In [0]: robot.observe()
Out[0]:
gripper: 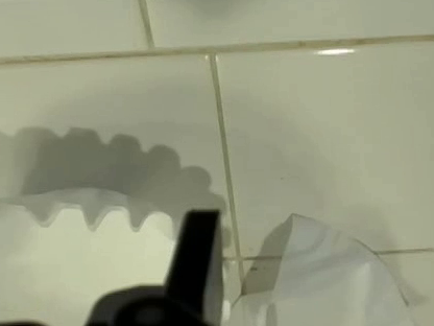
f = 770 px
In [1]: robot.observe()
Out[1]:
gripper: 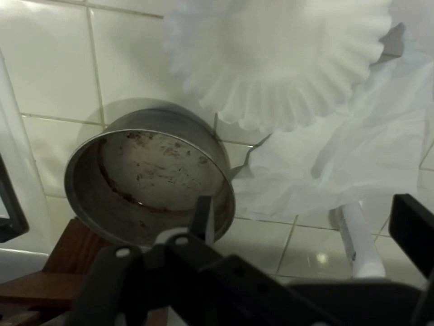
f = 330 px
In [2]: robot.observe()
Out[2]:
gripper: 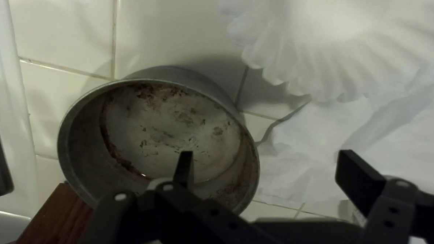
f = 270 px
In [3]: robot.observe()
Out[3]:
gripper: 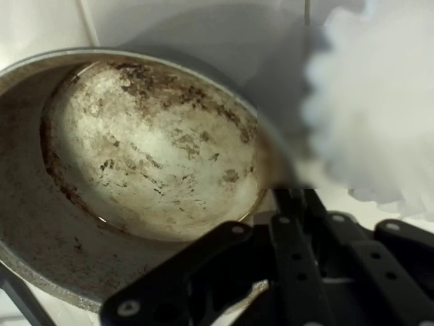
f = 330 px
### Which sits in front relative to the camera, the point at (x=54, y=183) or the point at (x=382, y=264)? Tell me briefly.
The point at (x=382, y=264), I think.

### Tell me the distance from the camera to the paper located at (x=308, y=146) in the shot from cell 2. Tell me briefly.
0.252 meters, roughly.

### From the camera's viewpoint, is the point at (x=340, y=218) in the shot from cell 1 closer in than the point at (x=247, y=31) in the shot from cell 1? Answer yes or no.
No

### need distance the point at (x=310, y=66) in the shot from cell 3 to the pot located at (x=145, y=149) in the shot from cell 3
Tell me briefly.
Best guess: 0.105 meters.

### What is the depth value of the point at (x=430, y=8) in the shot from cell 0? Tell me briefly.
Somewhere near 0.295 meters.

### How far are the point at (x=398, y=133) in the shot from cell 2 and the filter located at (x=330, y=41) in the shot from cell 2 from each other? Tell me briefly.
Somewhere around 0.114 meters.

